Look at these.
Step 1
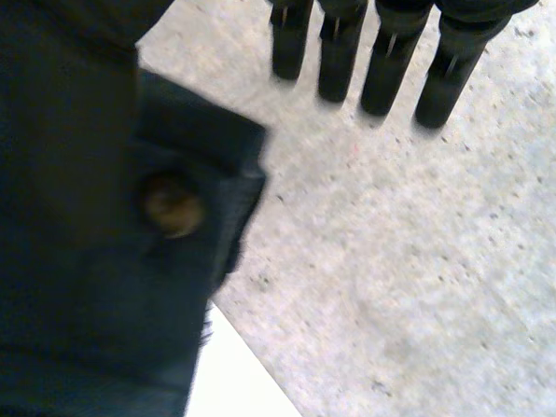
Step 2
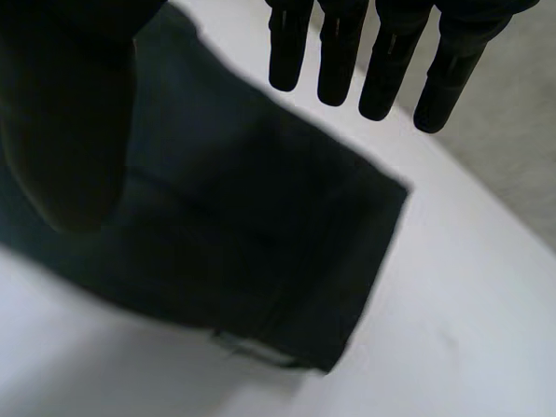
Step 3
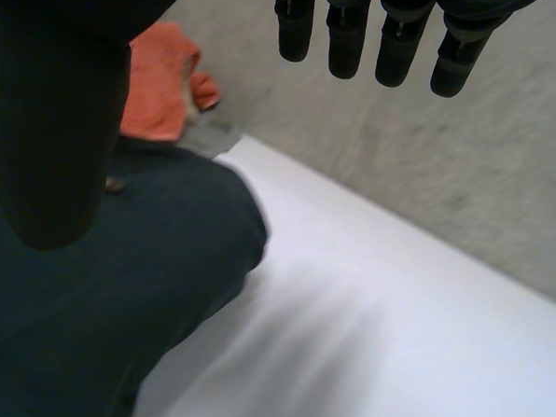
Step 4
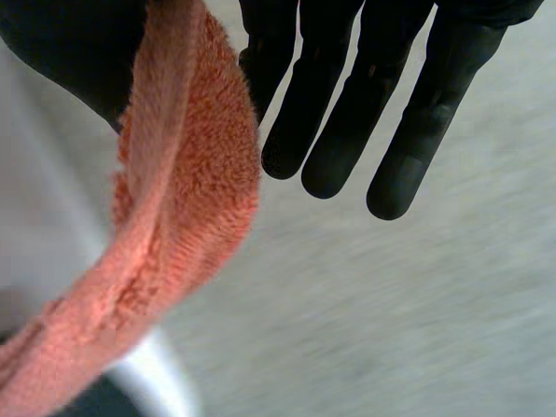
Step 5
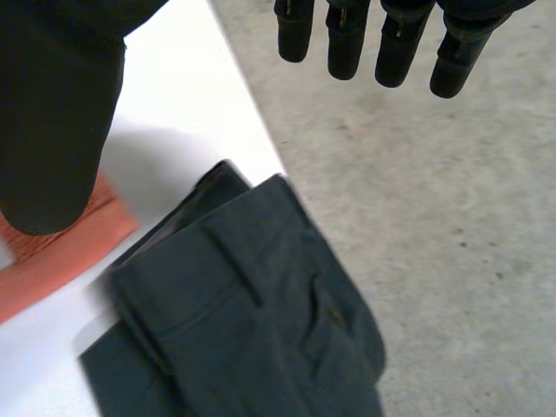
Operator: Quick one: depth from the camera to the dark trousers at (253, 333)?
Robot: I'd say 17.4 cm.
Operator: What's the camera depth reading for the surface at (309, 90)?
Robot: The camera is 52.9 cm from the surface at (309, 90).
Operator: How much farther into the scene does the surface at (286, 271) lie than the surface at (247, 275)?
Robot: The gap is 5.6 cm.
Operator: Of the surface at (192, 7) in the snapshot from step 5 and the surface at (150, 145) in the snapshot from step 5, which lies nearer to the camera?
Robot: The surface at (150, 145) in the snapshot from step 5 is closer.
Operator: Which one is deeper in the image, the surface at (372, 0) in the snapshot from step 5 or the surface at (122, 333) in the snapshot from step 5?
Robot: The surface at (372, 0) in the snapshot from step 5 sits farther back.
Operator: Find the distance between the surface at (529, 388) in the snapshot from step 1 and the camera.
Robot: I'd say 46.1 cm.
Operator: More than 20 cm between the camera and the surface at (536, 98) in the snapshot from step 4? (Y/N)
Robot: Y
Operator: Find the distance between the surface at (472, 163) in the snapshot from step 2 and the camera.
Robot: 60.8 cm or so.
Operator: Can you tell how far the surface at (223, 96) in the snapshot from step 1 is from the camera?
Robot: Depth: 54.5 cm.
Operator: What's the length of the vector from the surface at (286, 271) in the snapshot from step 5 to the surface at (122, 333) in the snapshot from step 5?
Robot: Looks like 10.6 cm.
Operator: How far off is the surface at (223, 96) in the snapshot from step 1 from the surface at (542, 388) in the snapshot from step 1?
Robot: It's about 57.7 cm.
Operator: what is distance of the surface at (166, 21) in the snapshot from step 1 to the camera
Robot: The surface at (166, 21) in the snapshot from step 1 sits about 56.6 cm away.
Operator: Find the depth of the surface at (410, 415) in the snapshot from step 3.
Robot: 25.0 cm from the camera.
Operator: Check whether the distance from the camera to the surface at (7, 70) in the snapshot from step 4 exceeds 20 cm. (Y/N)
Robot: Y
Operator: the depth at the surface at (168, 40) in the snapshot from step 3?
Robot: Around 61.4 cm.
